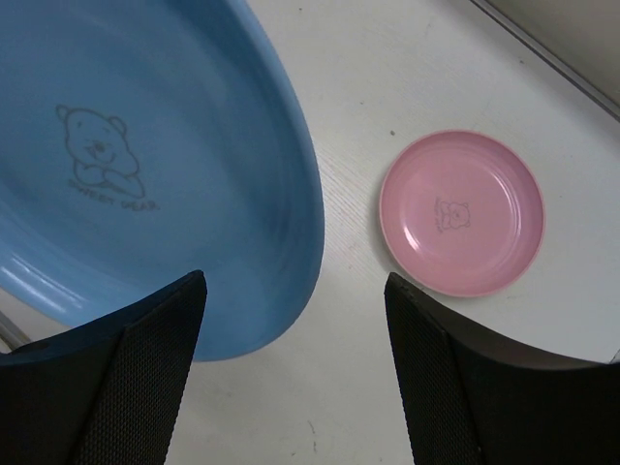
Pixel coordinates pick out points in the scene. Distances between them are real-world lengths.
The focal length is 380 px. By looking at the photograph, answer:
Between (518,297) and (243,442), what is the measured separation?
1.230ft

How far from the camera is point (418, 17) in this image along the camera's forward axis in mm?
506

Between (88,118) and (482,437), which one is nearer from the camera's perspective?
(482,437)

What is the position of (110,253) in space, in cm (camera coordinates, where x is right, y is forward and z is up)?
(-10.5, 19.9, -0.8)

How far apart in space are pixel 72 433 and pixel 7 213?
0.174 meters

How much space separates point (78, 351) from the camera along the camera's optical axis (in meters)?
0.072

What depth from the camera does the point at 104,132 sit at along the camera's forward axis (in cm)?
15.9

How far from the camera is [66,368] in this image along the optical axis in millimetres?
64

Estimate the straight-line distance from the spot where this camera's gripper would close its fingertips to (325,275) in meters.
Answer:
0.316

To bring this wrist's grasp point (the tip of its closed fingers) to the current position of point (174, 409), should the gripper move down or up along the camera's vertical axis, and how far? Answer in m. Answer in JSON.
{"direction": "down", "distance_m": 0.036}

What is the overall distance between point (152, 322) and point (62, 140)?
11.6cm

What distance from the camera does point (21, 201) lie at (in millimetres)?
190

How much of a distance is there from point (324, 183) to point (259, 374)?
244 millimetres

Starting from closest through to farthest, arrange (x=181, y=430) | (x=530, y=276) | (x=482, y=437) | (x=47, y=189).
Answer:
(x=482, y=437)
(x=47, y=189)
(x=181, y=430)
(x=530, y=276)

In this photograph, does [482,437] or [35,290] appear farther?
[35,290]

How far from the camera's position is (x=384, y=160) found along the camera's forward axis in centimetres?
48.2

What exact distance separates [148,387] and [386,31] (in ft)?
1.749

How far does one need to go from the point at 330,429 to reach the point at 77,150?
1.318ft

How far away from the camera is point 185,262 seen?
0.190 metres

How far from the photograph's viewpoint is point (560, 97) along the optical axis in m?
0.500

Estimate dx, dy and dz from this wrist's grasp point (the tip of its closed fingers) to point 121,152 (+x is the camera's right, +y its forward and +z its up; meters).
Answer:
(-0.075, 0.014, 0.054)

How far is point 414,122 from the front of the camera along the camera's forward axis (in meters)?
0.489

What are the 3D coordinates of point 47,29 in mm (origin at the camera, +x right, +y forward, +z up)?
(-89, 127, 70)

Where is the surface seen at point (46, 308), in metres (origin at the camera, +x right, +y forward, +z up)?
(-0.137, 0.196, -0.037)

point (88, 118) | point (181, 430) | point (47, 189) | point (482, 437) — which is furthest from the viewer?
point (181, 430)

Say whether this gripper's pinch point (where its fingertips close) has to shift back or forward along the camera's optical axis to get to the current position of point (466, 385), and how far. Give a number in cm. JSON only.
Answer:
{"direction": "back", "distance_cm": 7.8}

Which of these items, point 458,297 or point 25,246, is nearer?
point 25,246
